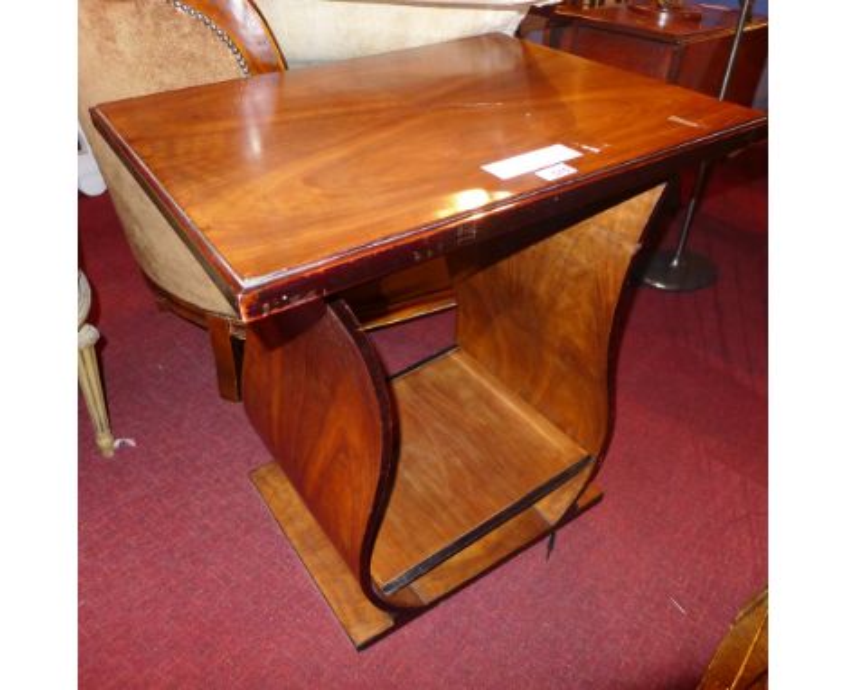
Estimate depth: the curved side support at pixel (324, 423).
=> 1.04 m
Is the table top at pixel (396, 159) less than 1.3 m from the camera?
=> Yes
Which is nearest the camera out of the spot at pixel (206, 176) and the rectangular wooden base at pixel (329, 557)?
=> The spot at pixel (206, 176)
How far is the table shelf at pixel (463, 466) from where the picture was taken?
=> 1.29 m
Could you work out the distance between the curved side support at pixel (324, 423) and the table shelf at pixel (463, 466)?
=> 0.31 m
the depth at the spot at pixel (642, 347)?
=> 1.70 m
